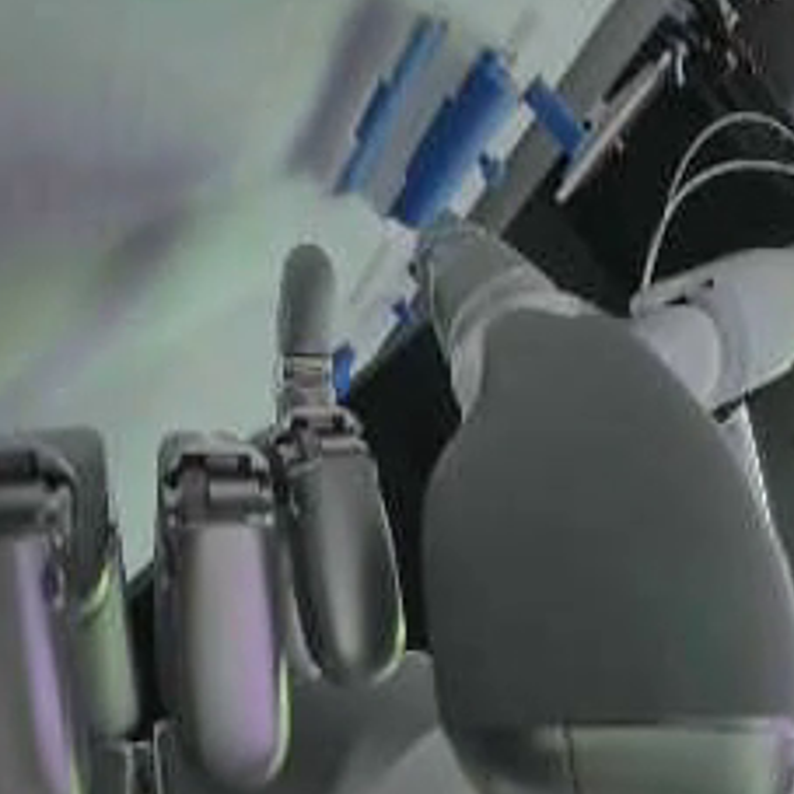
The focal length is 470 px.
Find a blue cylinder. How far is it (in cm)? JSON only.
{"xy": [484, 99], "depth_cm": 14.7}
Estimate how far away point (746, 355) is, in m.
0.350
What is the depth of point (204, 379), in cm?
18.8
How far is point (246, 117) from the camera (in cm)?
10.7
